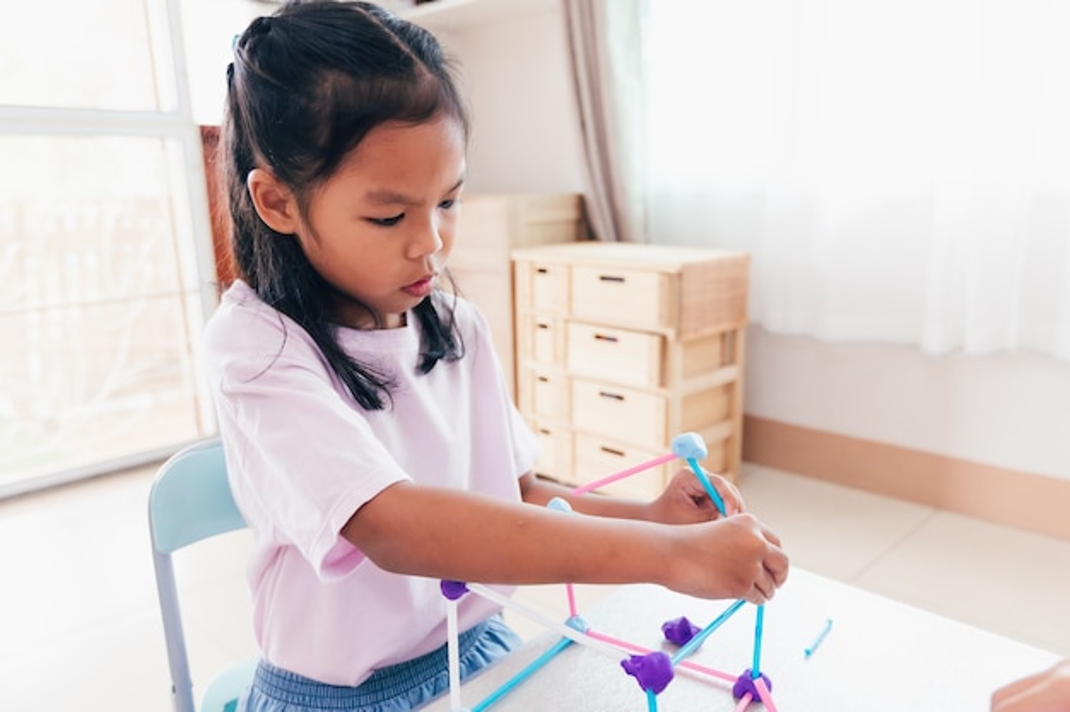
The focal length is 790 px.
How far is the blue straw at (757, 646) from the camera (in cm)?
51.6
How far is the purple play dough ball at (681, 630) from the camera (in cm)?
60.1
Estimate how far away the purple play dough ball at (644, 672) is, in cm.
41.4
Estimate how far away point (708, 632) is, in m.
0.475
